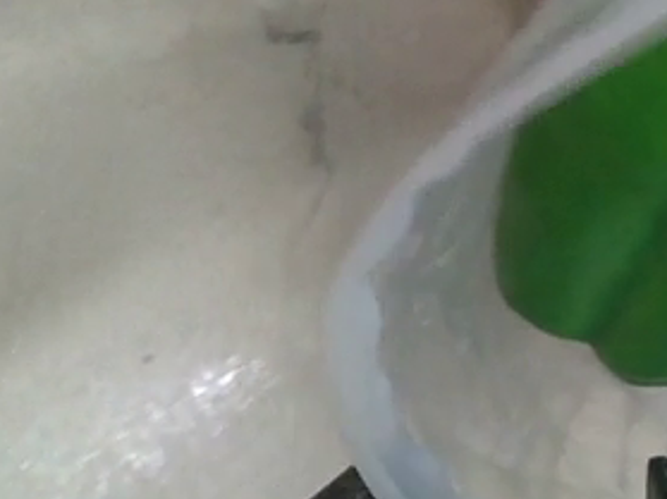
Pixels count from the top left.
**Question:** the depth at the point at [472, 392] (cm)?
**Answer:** 26.5 centimeters

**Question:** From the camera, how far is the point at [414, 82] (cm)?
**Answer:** 25.2 centimeters

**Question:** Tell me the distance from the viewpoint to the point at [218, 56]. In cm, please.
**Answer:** 23.3 centimeters

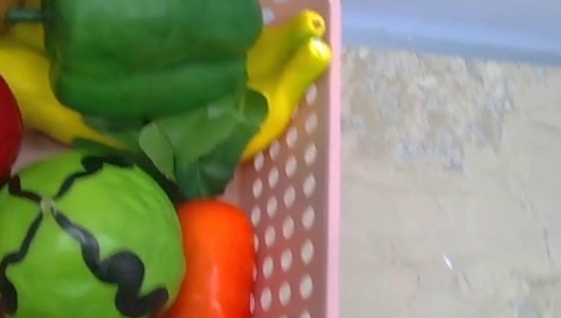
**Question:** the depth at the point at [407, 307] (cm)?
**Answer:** 35.8 centimeters

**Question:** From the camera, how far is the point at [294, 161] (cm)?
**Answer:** 28.4 centimeters

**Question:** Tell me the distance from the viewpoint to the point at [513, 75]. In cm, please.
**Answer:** 47.9 centimeters

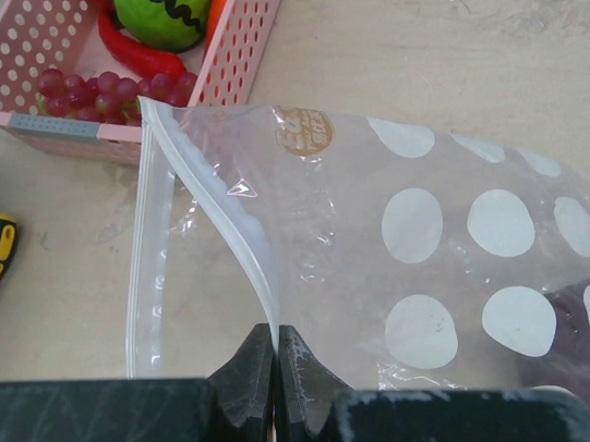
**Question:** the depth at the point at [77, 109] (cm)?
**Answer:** 36.9 centimeters

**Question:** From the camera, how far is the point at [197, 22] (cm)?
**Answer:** 38.7 centimeters

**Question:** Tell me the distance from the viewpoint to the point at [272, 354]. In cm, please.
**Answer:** 11.2 centimeters

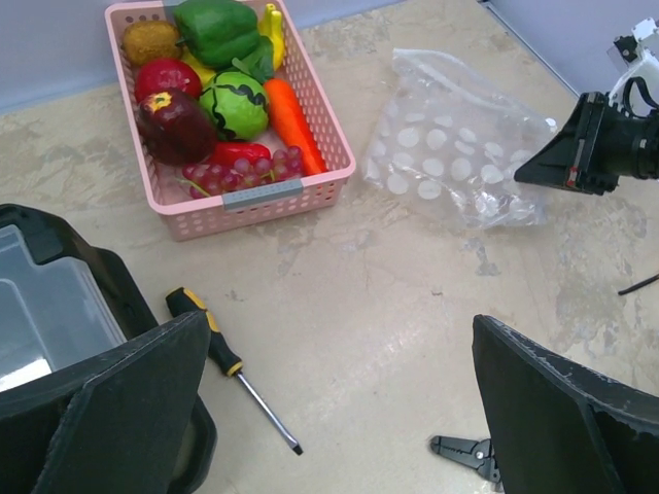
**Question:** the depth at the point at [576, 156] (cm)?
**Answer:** 43.7 centimeters

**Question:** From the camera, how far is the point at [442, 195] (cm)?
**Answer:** 57.6 centimeters

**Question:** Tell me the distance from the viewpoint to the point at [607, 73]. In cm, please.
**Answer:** 70.9 centimeters

